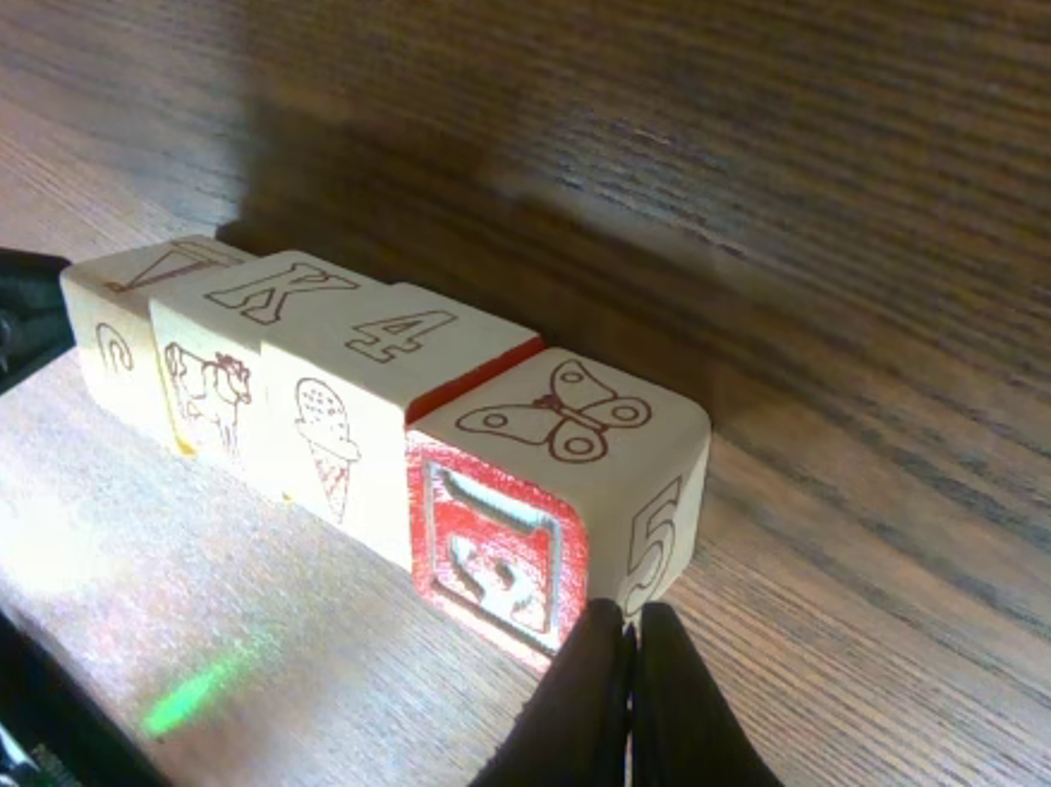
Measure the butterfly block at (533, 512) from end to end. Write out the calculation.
True size ≈ 4.6 cm
Opposite edges: (415, 578), (706, 417)
Size in the image = √((706 - 415)² + (578 - 417)²) = 333 px
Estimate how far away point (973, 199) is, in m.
0.082
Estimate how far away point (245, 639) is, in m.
0.235
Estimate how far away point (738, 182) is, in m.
0.096
